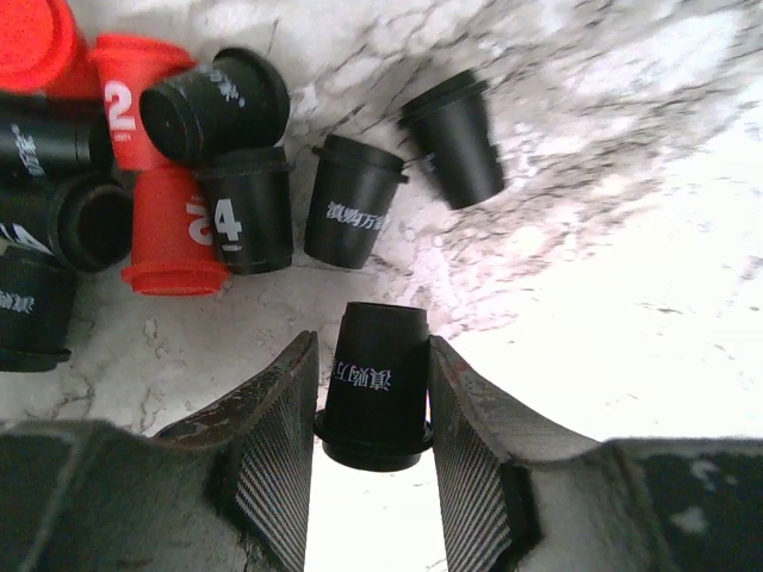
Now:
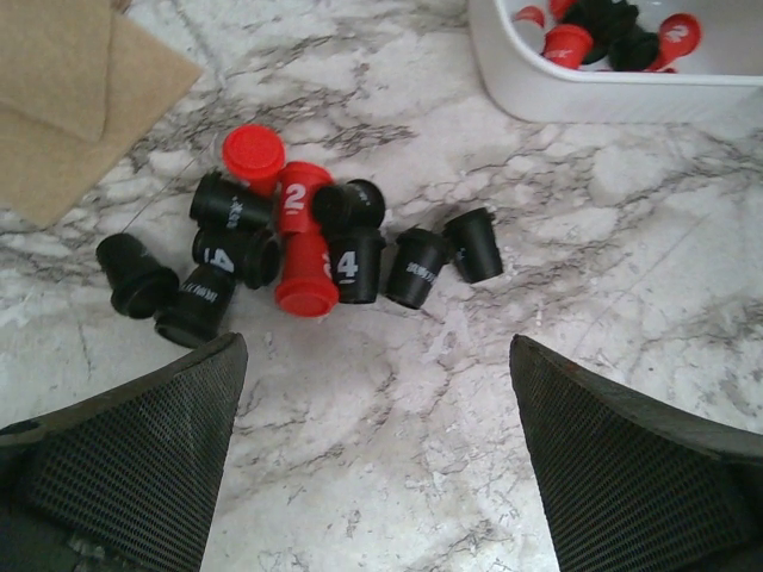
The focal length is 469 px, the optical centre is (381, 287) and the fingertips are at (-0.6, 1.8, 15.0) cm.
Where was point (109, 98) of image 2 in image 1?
out of view
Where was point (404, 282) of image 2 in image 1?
[327, 234]
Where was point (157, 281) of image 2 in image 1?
out of view
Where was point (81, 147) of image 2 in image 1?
out of view
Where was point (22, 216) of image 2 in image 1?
out of view
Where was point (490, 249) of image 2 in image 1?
[479, 149]
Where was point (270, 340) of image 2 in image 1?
[153, 330]
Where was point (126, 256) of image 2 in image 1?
out of view
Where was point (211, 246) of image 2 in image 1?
[4, 219]
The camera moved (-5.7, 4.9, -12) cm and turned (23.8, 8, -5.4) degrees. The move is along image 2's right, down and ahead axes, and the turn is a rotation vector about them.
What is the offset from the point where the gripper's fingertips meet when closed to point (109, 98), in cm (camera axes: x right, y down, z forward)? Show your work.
Match in image 1: out of view, so can't triangulate
Depth ≈ 29.3 cm
Right of the camera ≈ -17.3 cm
Down from the camera ≈ -12.0 cm
Offset = (right, down, depth) - fingertips = (-17.3, -12.0, 29.3) - (-0.6, 1.8, 15.0) = (-16.7, -13.8, 14.3) cm
Is that point where the fingertips would close? no
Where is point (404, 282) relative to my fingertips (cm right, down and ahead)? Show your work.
Match in image 1: (327, 234)
Lens distortion: small
Corrected for the turn = (327, 234) rotated by (-23.8, -8, 5.4) degrees = (251, 426)
Shift in x = 251 - 404 = -153 px
Pixels from centre = 251 - 381 = -130 px
Depth = (focal length · move right - pixels from centre · move ahead) / shift = (469 · (-5.7) - (-130) · (-12)) / (-153) = (-2673.3 - 1560) / (-153) = -4233.3 / (-153) = 27.7 cm
Right of the camera = (x - centre x) · depth / focal length = (404 - 381) · 27.7 / 469 = 1.4 cm
Down from the camera = (y - centre y) · depth / focal length = (282 - 287) · 27.7 / 469 = -0.3 cm
Offset = (right, down, depth) - fingertips = (1.4, -0.3, 27.7) - (-0.6, 1.8, 15.0) = (2.0, -2.1, 12.7) cm
Is that point where the fingertips would close? no
